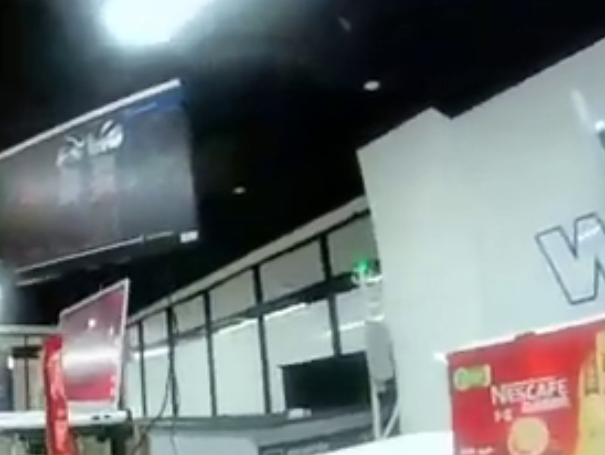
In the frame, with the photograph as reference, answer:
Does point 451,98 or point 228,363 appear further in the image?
point 228,363

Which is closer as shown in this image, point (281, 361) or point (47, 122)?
point (47, 122)

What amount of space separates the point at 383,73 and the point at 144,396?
196.78 inches

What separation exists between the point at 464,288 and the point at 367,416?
99.3 centimetres

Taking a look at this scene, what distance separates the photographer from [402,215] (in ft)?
10.32

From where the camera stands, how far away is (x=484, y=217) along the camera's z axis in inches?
112.85

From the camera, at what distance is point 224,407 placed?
196.44 inches

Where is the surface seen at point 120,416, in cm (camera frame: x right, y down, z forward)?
(-30.4, 32.4, 70.7)

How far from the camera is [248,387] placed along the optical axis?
15.800 feet

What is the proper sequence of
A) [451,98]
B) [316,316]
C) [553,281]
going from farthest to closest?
1. [316,316]
2. [451,98]
3. [553,281]

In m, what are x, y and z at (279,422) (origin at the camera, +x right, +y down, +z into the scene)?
(-0.095, 1.066, 2.416)

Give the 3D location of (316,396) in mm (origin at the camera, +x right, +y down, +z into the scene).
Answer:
(162, 1408, 3784)

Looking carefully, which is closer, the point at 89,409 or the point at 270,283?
the point at 89,409

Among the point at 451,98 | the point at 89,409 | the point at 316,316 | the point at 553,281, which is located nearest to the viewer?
the point at 89,409

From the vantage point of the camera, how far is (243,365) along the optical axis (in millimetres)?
4944

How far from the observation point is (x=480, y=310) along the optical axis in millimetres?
2683

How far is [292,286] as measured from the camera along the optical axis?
469.9cm

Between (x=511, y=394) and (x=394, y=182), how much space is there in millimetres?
2794

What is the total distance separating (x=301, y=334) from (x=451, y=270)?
6.837 ft

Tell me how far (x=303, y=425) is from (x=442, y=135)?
2026 millimetres

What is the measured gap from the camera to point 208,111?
288.3cm

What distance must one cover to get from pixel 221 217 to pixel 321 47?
2.13m

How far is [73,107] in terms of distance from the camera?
2521 millimetres
